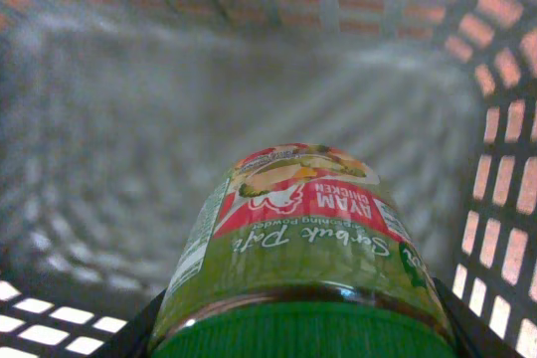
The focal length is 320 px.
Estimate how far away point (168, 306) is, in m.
0.070
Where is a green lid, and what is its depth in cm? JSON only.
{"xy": [312, 329], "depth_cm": 5.7}
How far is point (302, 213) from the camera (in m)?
0.076
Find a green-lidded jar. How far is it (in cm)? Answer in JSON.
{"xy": [301, 282], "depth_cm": 6.1}
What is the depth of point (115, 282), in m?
0.266
